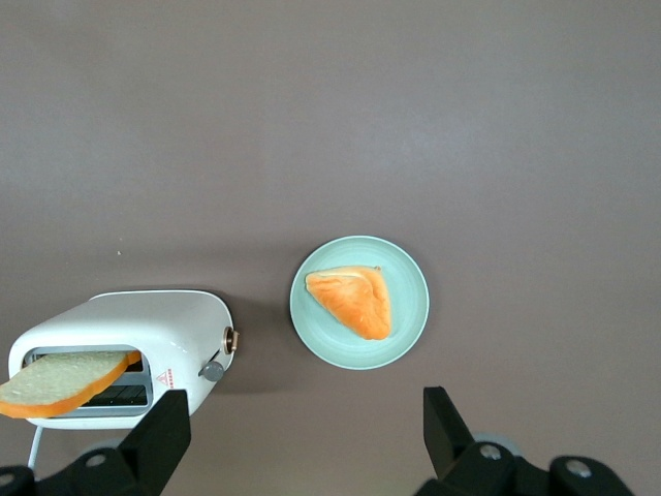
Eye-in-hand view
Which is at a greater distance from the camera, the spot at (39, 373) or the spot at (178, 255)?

The spot at (178, 255) is deeper.

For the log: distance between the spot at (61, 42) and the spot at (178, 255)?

33.9 centimetres or so.

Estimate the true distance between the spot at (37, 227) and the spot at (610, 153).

Close to 84.6 centimetres.

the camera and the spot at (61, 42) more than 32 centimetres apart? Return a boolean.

True

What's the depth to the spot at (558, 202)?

Roughly 56.8 centimetres.

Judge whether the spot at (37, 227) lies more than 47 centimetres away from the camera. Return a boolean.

True

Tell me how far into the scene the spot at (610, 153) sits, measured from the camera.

Close to 55.6 centimetres.

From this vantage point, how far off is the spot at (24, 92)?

I'd say 56.7 centimetres.

